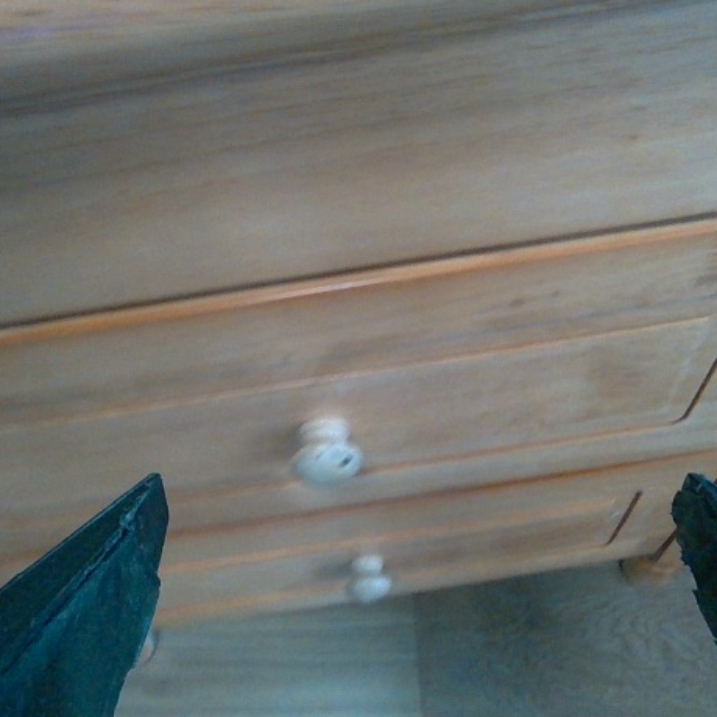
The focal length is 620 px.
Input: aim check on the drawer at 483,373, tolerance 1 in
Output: no
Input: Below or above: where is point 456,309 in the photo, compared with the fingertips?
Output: Point 456,309 appears above the fingertips in the photo.
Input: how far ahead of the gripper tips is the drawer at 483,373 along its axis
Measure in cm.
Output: It's 10.3 cm.
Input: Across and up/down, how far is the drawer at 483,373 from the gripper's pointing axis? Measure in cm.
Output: Move 3.4 cm right and 4.2 cm down.
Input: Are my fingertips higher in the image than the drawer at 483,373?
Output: No.
